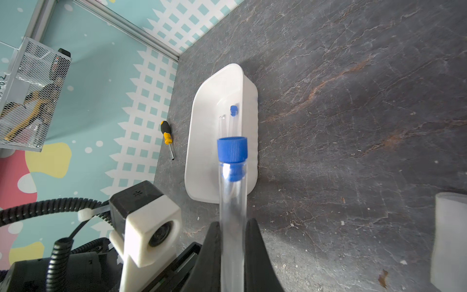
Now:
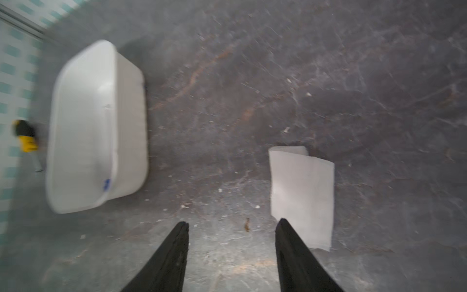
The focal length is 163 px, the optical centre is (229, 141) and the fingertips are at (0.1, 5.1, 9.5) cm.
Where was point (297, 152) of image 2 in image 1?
out of view
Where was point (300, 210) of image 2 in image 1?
out of view
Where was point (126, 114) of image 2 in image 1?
[247, 128]
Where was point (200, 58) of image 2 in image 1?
[323, 72]
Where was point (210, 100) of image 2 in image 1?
[335, 119]
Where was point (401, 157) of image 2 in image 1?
out of view
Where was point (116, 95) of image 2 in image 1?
[241, 113]
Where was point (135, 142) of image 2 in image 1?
[251, 154]
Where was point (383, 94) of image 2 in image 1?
out of view
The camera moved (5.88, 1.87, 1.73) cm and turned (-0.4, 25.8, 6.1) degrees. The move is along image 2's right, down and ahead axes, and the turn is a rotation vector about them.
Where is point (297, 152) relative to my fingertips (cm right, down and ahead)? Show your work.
Match in image 1: out of view, so can't triangulate
Depth by eye ≈ 19.4 cm
Right of the camera = (x - centre x) * depth / focal length = (297 - 229) * 19.4 / 163 = 8.1 cm
Down from the camera = (y - centre y) * depth / focal length = (152 - 141) * 19.4 / 163 = 1.3 cm
Offset = (right, down, depth) - fingertips = (8.1, 1.3, 19.4) - (0.1, 5.1, 9.5) = (8.0, -3.8, 9.9) cm
If I closed now, would that point be between the fingertips? no
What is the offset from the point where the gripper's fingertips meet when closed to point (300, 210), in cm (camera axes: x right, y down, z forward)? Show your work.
Match in image 1: out of view, so can't triangulate
Depth by eye ≈ 18.3 cm
Right of the camera ≈ 7.9 cm
Down from the camera ≈ 7.2 cm
Offset = (right, down, depth) - fingertips = (7.9, 7.2, 18.3) - (0.1, 5.1, 9.5) = (7.8, 2.1, 8.8) cm
If I closed now, would that point be between the fingertips? no
